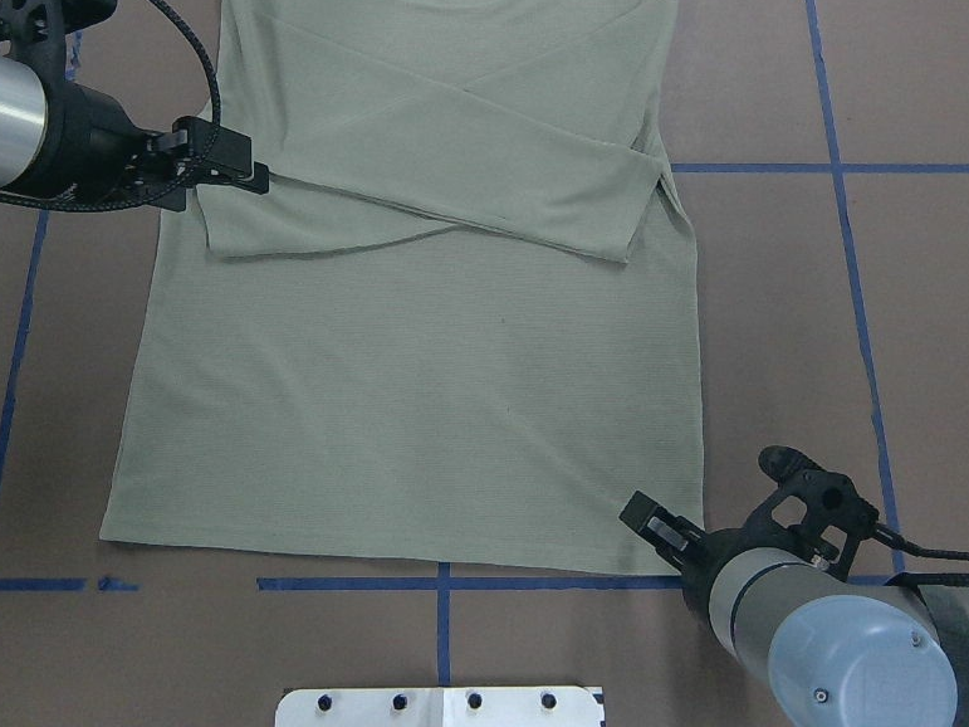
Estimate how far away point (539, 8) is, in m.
0.971
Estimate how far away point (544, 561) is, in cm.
76.1
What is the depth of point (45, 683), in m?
0.730
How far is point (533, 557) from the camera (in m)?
0.760
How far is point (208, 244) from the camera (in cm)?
86.2
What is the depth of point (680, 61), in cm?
94.3
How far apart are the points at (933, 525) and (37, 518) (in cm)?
79.3
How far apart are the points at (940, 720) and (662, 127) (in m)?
0.615
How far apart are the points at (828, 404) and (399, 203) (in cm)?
45.3
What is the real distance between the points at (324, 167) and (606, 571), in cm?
46.9
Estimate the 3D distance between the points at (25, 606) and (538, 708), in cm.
43.9
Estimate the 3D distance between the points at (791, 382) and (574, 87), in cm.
37.0
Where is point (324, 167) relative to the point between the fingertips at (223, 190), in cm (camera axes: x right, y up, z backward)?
4.0, 4.4, -22.6
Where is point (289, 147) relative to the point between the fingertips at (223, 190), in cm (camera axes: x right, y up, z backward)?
0.3, 6.5, -23.0
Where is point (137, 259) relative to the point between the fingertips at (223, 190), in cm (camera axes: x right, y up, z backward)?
-13.8, -4.9, -19.4
